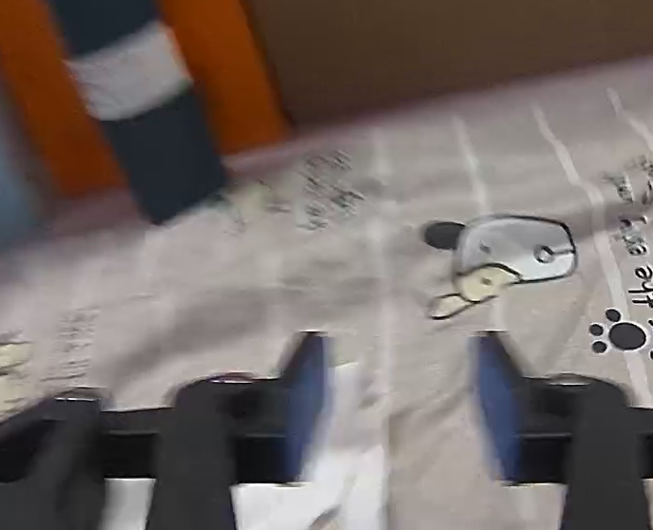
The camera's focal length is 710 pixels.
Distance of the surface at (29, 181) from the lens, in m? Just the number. 0.492
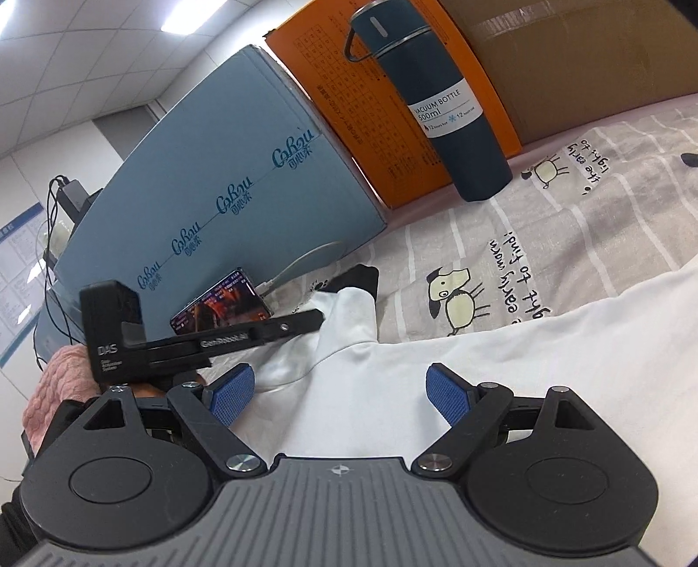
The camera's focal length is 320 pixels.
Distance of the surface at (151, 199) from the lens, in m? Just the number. 0.340
